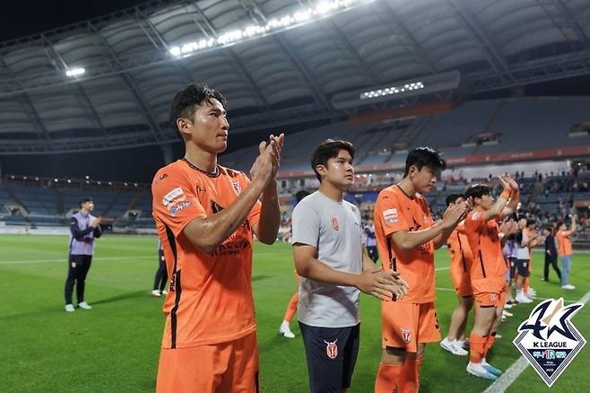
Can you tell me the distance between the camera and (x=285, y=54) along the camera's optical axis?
3838 centimetres

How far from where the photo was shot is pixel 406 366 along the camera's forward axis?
145 inches

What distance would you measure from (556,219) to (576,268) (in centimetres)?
1230

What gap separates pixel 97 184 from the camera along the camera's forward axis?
60156 millimetres

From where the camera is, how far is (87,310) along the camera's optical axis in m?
8.34

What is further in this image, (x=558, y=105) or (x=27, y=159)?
(x=27, y=159)

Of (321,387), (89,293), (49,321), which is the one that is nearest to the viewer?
(321,387)

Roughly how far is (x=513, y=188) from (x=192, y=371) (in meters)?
4.65

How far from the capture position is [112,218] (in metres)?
56.7

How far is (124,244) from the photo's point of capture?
93.5ft

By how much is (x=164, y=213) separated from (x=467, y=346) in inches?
212

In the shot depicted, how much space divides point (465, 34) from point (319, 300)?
1369 inches

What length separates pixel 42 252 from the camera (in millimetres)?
20859

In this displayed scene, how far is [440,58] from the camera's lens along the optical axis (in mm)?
36281

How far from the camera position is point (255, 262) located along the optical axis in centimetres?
1789

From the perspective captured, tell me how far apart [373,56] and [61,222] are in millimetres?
40439

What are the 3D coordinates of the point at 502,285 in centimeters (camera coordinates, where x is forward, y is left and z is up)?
(514, -240, -103)

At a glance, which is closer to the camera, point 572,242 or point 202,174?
point 202,174

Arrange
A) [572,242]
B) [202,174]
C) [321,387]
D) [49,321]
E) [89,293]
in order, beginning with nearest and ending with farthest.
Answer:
1. [202,174]
2. [321,387]
3. [49,321]
4. [89,293]
5. [572,242]

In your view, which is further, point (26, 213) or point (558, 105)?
point (26, 213)

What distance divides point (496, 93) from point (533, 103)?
362 cm

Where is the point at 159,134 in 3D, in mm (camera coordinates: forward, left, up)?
(49188, 15041, 6900)

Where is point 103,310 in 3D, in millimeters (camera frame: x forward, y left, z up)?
(8414, 3626, -2165)
